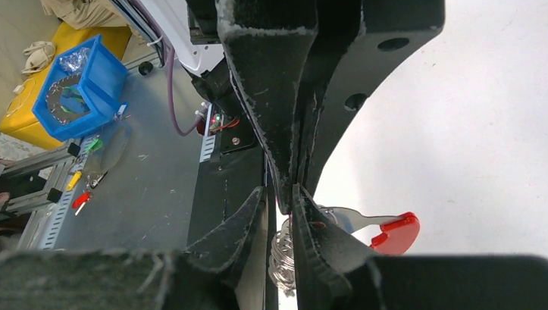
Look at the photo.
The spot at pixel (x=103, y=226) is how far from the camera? Around 62.6 centimeters.
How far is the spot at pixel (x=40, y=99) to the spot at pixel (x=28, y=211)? It comes to 27.0 centimeters.
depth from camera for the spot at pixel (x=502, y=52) It's roughly 45.8 centimeters from the lens.
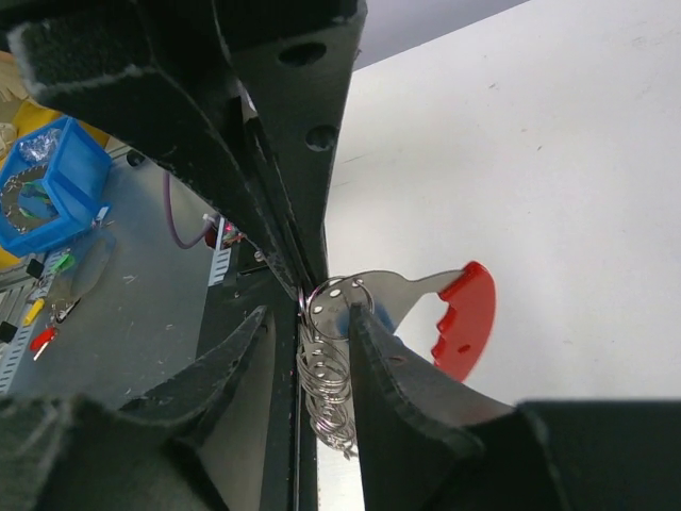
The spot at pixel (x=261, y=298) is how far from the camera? Around 54.0 centimeters.
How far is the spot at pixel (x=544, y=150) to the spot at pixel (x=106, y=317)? It comes to 60.3 centimeters.
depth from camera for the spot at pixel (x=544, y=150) It's roughly 51.0 centimeters from the lens.
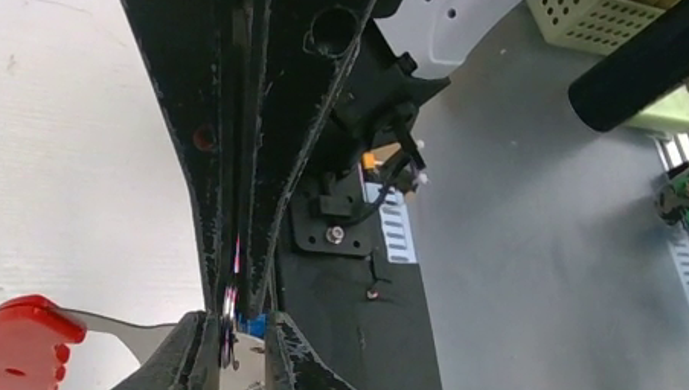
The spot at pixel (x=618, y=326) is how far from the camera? Around 65.9 centimeters.
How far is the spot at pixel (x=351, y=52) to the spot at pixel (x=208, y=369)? It comes to 6.1 centimeters.
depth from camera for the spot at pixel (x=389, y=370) It's roughly 50.4 centimeters from the lens.
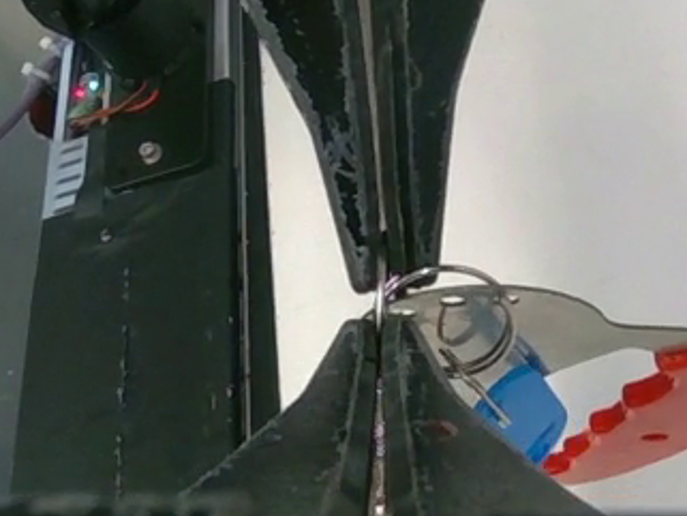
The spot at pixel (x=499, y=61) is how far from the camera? Around 50.0 centimeters.
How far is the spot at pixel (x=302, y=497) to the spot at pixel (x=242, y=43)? It comes to 52.9 centimeters.
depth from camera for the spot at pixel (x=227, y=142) It's roughly 54.5 centimeters from the lens.
